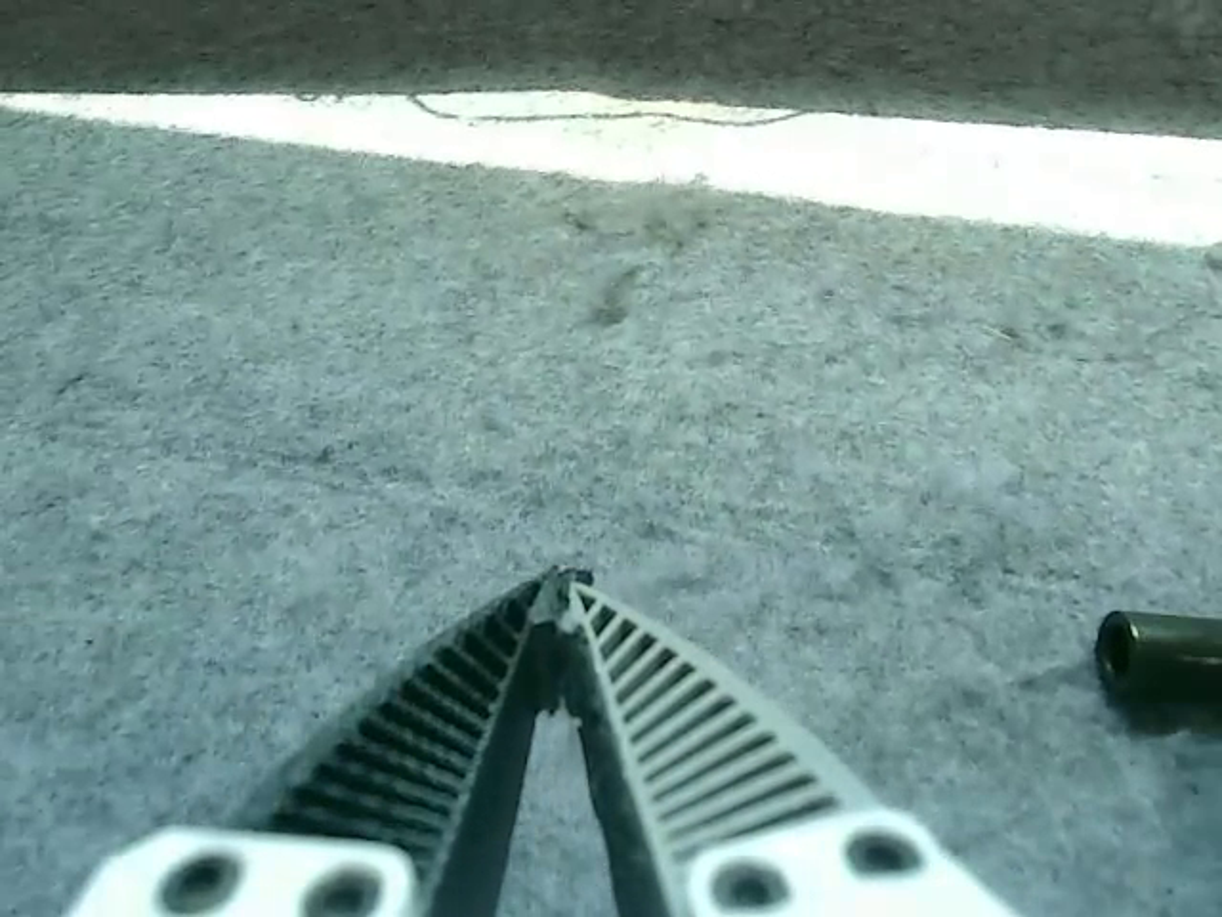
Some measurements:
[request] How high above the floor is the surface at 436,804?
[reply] 10.1 centimeters
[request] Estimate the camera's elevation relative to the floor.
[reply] 19.0 centimeters
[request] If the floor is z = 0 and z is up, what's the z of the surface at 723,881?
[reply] 10.9 centimeters
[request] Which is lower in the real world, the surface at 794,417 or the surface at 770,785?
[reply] the surface at 794,417
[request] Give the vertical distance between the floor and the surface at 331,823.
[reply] 10.4 centimeters
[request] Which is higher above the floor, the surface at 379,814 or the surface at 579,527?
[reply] the surface at 379,814
